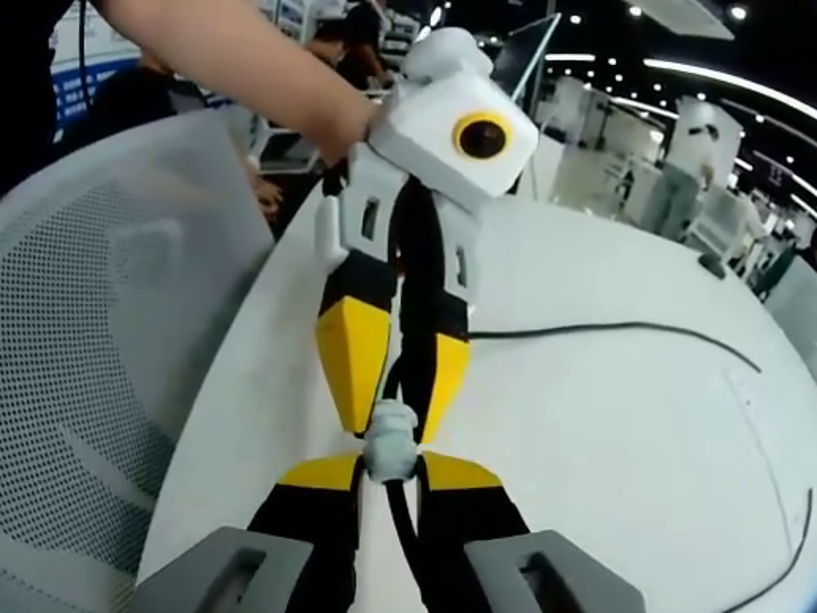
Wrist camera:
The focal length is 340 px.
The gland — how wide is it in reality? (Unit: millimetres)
17

